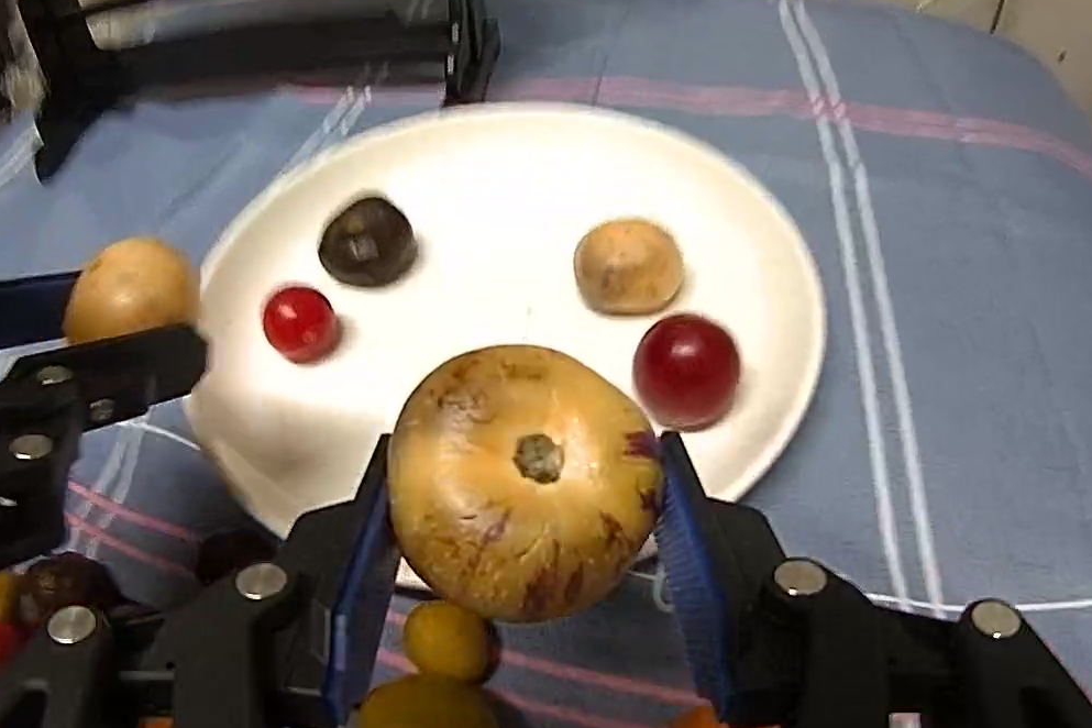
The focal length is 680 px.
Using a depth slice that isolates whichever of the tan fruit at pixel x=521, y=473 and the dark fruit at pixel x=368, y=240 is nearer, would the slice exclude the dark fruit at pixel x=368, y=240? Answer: yes
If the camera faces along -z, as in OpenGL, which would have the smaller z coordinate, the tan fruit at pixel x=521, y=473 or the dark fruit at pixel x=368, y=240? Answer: the dark fruit
